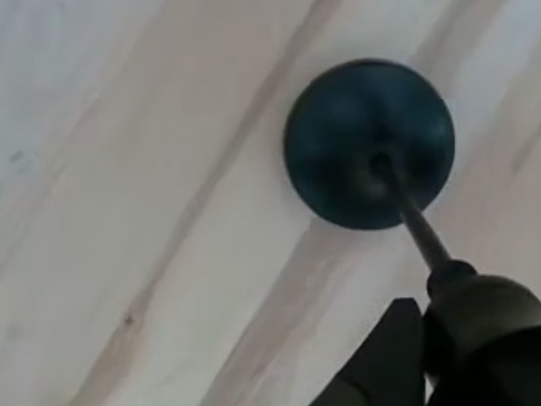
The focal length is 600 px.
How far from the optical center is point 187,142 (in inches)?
9.56

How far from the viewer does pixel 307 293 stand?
0.265 meters

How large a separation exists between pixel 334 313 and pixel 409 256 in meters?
0.043

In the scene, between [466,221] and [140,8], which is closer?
[140,8]

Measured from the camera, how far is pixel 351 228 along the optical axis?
250 millimetres

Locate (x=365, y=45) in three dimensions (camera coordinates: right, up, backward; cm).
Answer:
(4.0, 6.5, -24.4)

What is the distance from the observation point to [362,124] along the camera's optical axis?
23.2cm

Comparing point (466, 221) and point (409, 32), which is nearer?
point (409, 32)

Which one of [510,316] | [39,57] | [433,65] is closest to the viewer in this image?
[510,316]

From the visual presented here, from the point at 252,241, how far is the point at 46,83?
0.317 ft

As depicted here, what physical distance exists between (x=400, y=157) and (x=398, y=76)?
3.2cm

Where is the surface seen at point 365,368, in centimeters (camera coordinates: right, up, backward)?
(1.2, -2.1, -7.5)

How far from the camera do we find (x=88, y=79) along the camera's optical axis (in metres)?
0.232

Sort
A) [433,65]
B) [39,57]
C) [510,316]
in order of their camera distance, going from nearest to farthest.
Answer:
1. [510,316]
2. [39,57]
3. [433,65]

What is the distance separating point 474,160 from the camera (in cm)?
26.3

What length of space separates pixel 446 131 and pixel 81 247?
0.503 ft

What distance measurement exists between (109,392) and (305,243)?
10.3cm

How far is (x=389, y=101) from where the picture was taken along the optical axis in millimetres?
232

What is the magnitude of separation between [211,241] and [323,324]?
0.064 meters

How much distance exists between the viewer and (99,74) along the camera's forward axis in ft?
0.763

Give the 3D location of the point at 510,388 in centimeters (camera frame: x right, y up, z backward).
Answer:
(2.8, -2.2, -6.6)

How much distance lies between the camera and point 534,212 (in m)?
0.274
